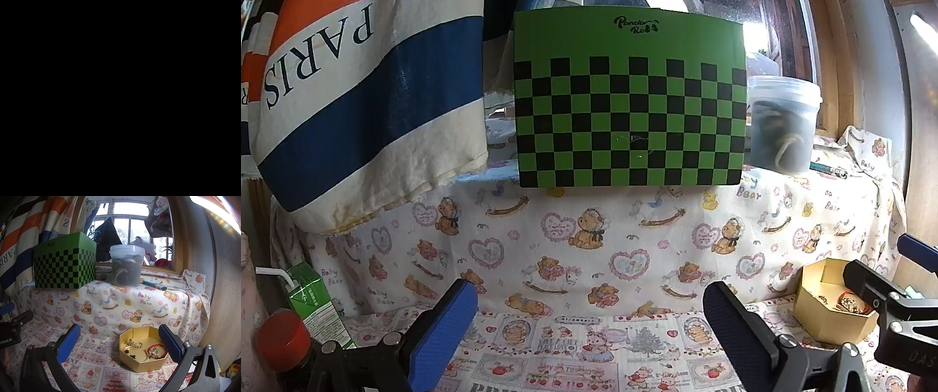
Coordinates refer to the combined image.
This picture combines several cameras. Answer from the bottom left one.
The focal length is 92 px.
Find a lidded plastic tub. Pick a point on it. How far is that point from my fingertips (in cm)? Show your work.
Where the fingertips would meet: pixel (120, 323), depth ≈ 12.9 cm
Lidded plastic tub: pixel (126, 265), depth ≈ 21.1 cm
Forward = object depth − fingertip depth = 21.1 − 12.9 = 8.2 cm
Right of the fingertips ≈ 1.5 cm
Down from the fingertips ≈ -11.3 cm
Total distance = √(forward² + right² + down²) = √(8.2² + 1.5² + (-11.3)²) = 14.0 cm
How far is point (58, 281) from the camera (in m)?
0.19
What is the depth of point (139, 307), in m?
0.22
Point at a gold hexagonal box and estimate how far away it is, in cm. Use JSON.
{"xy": [136, 362], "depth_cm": 13.1}
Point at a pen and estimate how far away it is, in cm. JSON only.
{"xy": [155, 285], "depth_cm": 24.0}
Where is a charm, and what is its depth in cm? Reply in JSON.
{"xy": [156, 349], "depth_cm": 19.1}
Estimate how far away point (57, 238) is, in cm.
15.1
